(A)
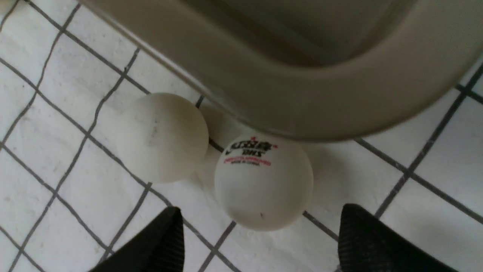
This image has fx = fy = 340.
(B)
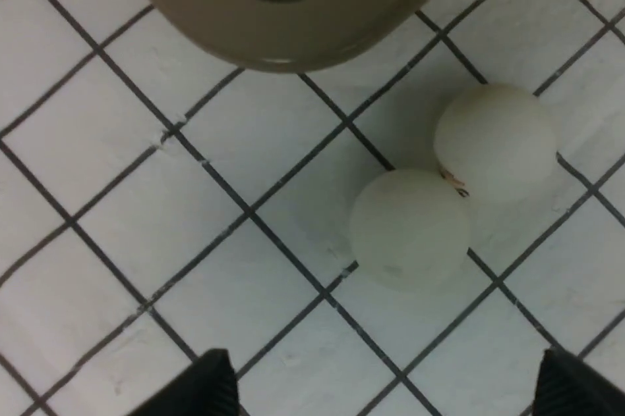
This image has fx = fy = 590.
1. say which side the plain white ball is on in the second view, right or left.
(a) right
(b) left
a
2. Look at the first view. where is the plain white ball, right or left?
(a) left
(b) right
a
